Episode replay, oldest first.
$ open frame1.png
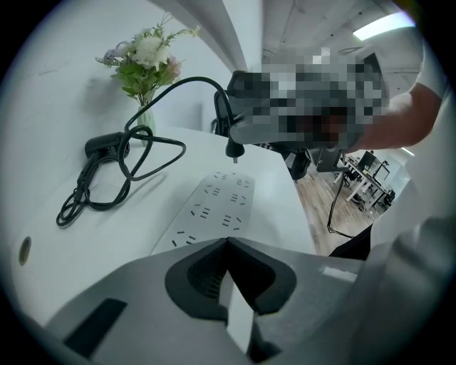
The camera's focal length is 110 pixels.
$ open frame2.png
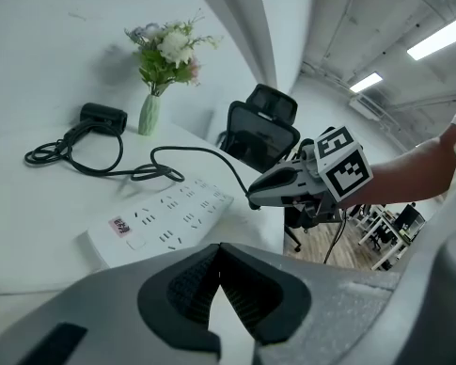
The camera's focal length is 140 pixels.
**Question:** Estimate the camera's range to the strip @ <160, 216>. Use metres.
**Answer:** 0.162 meters or so.

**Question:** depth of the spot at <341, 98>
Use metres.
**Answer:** 3.513 meters or so.

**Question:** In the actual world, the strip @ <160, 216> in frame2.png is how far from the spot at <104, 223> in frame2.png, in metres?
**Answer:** Around 0.064 meters.

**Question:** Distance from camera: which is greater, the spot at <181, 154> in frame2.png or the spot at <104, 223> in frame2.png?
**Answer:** The farther one is the spot at <181, 154> in frame2.png.

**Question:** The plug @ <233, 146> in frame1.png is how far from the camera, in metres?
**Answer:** Roughly 0.130 meters.

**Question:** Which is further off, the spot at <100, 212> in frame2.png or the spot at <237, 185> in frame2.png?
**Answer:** The spot at <237, 185> in frame2.png sits farther back.

